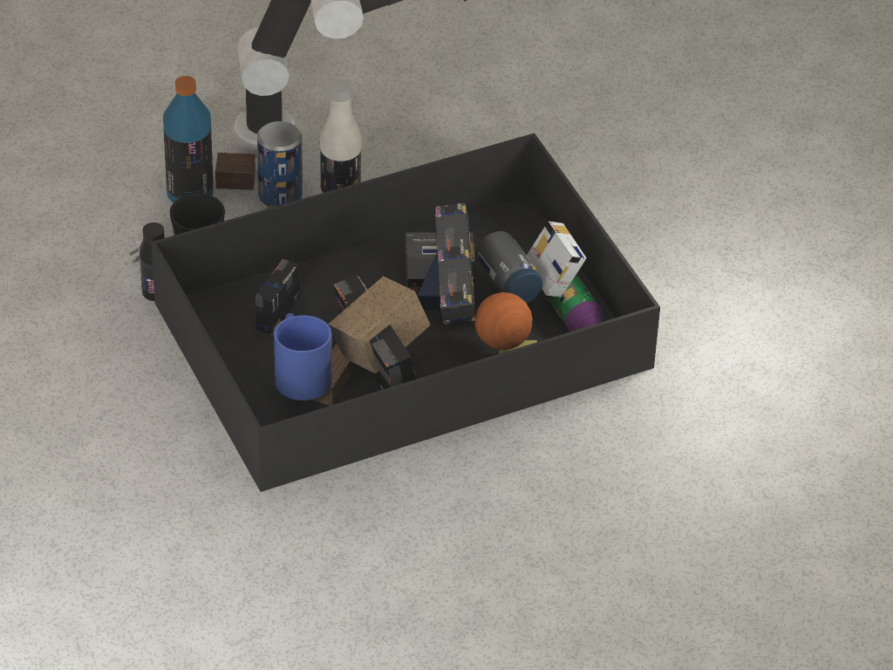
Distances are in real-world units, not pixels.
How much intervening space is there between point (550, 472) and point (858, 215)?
0.714 metres

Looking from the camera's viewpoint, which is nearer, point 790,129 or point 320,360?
point 320,360

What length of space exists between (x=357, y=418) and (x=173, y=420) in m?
0.278

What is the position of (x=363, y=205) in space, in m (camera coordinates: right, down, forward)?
(-0.121, -0.188, 4.467)

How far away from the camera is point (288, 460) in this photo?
4.149 m

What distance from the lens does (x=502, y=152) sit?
177.92 inches

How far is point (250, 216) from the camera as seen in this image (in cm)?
438.4

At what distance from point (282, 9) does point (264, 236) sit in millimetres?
338

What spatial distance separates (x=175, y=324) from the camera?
4344 millimetres

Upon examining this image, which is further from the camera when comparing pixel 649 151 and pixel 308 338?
pixel 649 151

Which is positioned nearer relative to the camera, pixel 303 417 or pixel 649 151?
pixel 303 417

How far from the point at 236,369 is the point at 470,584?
0.507 meters

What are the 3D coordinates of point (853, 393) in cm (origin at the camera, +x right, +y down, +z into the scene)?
(57.2, 8.1, 433.2)

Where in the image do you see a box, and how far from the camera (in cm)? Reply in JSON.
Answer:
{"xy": [277, 297], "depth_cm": 434.7}

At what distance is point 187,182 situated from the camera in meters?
4.537

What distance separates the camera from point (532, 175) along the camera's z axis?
4571 millimetres

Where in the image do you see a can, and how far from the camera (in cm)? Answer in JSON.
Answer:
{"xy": [279, 163], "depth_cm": 450.5}

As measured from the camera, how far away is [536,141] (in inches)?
177.79

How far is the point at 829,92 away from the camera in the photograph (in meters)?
4.799
